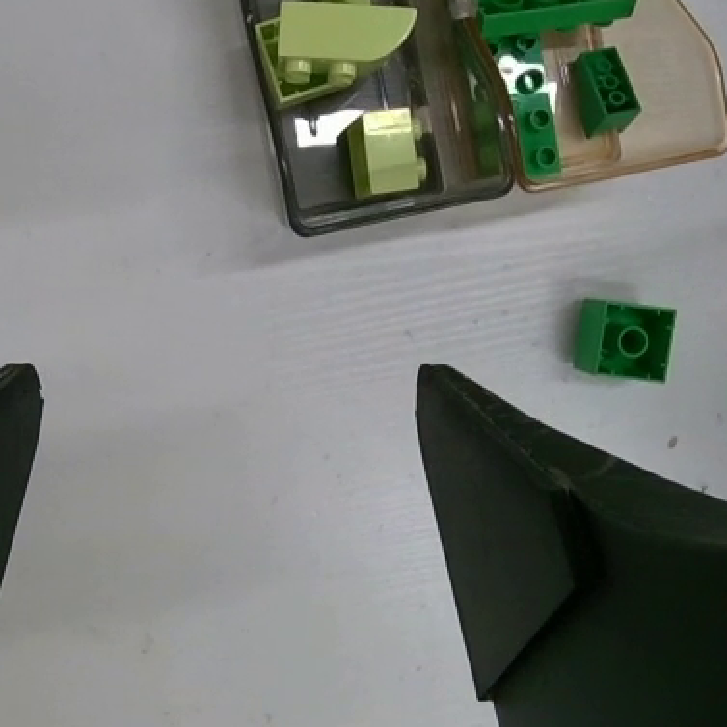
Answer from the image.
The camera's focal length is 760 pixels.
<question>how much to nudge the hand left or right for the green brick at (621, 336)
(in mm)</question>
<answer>164mm right</answer>
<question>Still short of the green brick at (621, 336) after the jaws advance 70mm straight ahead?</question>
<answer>yep</answer>
